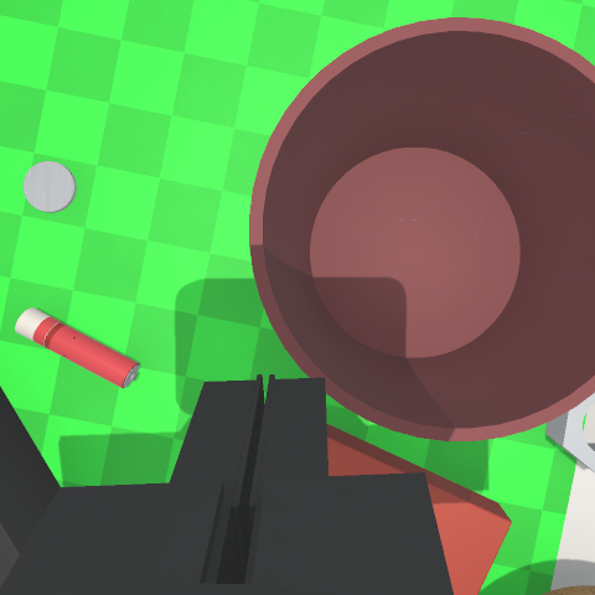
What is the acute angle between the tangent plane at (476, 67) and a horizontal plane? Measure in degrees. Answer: 88
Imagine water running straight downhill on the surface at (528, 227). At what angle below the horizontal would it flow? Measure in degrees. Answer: 82
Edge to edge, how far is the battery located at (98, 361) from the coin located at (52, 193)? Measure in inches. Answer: 1.4
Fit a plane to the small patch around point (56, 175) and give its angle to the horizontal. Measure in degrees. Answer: 0
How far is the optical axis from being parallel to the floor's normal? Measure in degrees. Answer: 5
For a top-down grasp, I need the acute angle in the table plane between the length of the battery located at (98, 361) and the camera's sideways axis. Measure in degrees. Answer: 28
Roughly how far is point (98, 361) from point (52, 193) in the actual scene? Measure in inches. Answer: 2.6
